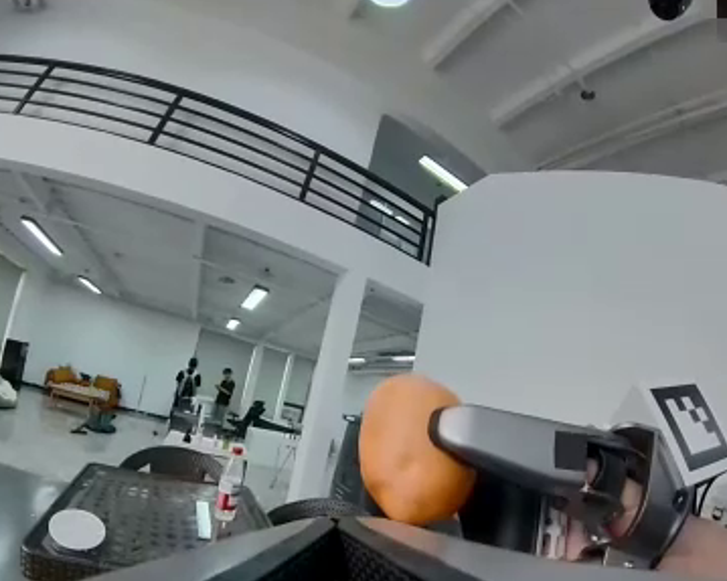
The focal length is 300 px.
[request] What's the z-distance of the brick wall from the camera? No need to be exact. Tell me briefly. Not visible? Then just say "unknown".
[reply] unknown
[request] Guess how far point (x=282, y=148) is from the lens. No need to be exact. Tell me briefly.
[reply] 3.0 m.
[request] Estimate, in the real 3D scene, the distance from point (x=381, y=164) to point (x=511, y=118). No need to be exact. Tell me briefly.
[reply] I'd say 2.2 m.
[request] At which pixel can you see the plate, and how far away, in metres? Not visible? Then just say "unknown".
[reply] (x=79, y=527), 0.3 m
